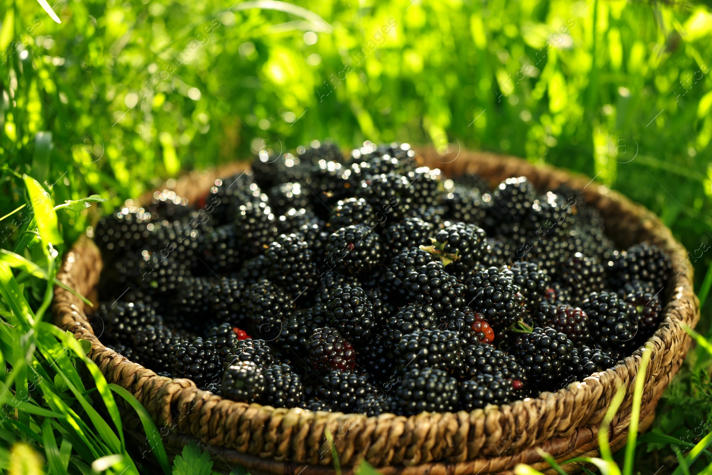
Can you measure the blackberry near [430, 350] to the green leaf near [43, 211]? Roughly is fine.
13 cm
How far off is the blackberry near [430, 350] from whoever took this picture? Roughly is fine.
22 cm
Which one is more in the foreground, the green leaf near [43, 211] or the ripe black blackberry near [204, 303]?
The green leaf
